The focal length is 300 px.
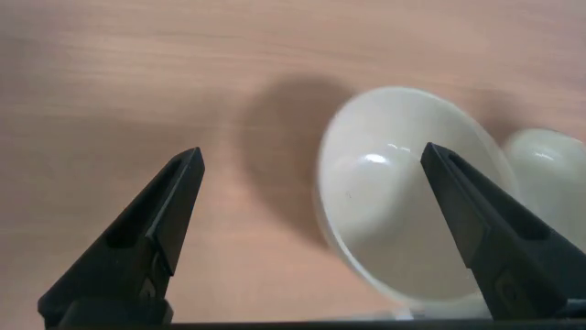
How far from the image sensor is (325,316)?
186mm

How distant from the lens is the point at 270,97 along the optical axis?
0.226 meters

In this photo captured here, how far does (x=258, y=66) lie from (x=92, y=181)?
0.139 metres

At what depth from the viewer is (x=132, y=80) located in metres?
0.201

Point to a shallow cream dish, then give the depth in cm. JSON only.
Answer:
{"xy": [549, 160], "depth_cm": 28.8}

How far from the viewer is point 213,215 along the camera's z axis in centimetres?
18.5

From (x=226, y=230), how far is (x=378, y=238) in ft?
0.340

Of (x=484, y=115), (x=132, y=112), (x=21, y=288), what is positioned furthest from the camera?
(x=484, y=115)

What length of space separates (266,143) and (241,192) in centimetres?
4.1

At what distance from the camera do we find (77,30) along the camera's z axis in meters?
0.203

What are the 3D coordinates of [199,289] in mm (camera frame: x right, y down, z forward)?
(-53, 68, 169)

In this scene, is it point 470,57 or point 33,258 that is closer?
point 33,258

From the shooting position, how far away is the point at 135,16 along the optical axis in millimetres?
219

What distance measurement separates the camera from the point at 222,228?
0.604 feet

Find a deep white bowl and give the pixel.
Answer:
[408, 192]

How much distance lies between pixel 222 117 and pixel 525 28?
1.285 ft

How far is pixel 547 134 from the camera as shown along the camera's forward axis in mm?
299

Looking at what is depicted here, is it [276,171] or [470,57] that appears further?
[470,57]

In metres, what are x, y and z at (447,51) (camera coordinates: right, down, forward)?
(0.159, -0.121, 0.305)
